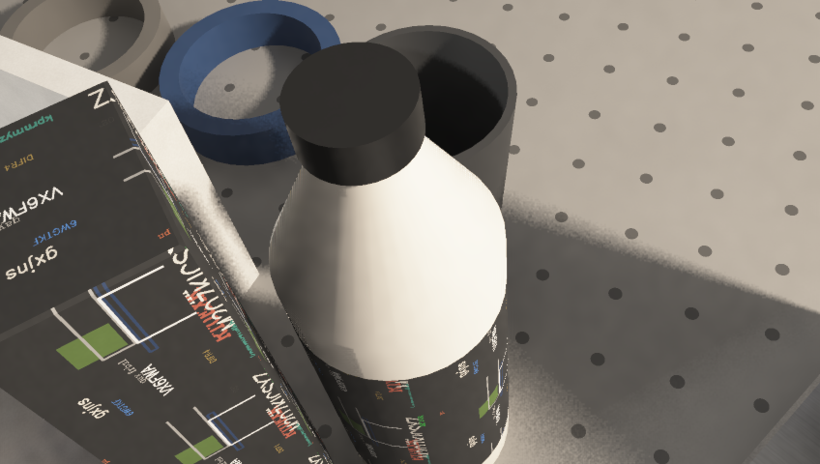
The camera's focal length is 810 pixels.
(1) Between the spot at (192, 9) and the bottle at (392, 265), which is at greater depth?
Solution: The spot at (192, 9)
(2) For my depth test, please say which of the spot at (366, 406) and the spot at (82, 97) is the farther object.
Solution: The spot at (366, 406)
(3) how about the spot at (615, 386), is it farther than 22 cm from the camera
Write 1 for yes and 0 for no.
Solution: 1
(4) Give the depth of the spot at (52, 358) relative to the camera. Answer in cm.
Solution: About 13.8 cm
